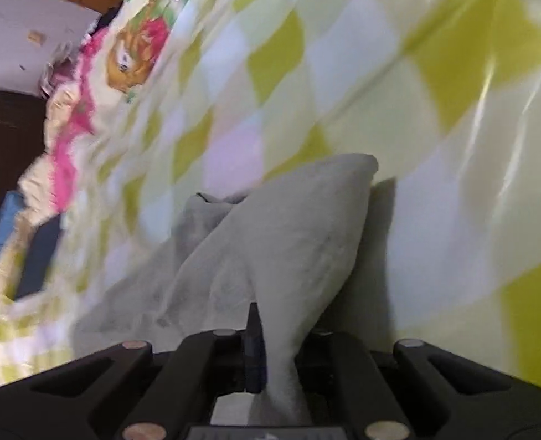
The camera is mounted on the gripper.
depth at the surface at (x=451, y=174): 0.136 m.
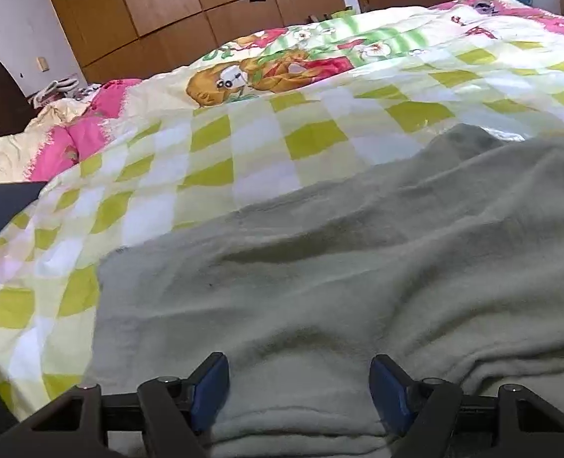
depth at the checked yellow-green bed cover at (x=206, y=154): 0.407 m.
